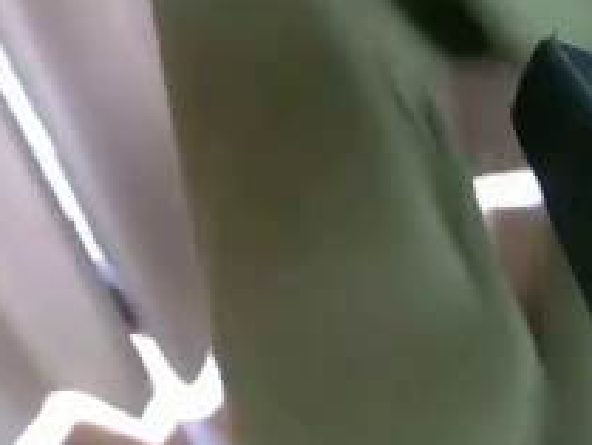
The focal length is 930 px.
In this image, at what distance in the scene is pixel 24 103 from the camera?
765 mm

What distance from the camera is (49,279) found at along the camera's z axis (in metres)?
0.950

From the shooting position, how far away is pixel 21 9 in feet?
2.257

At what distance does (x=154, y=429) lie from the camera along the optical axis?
1148 millimetres

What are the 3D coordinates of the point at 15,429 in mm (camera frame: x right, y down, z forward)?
(-342, 254, 1127)

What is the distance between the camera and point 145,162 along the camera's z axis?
0.929m

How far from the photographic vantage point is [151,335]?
107.2cm

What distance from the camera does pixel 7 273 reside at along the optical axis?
94.7 cm

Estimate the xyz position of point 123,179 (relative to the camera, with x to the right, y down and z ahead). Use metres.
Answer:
(-0.168, -0.041, 0.897)

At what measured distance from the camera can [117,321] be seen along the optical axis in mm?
1031

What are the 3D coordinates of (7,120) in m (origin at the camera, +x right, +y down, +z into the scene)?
(-0.246, -0.086, 0.767)

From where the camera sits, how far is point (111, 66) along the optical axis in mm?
832
